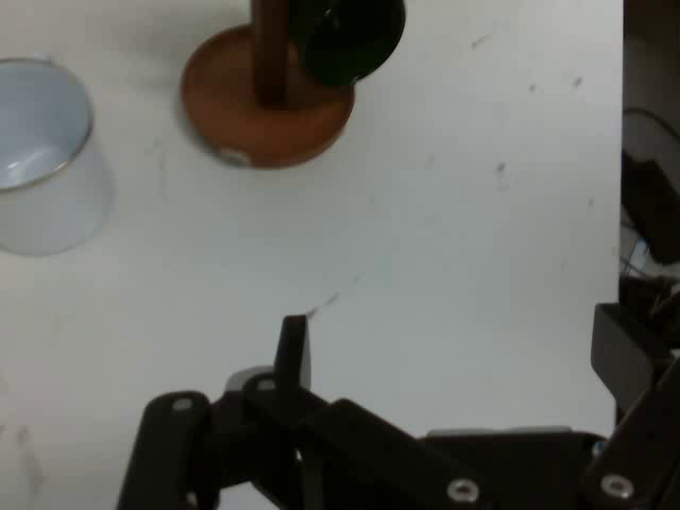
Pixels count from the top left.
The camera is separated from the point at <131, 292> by 47cm.
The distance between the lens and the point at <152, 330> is 46cm.
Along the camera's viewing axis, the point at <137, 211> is 50cm out.
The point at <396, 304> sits 49cm from the camera.
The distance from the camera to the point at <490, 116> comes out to 58cm.
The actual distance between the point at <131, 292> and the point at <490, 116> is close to 34cm.
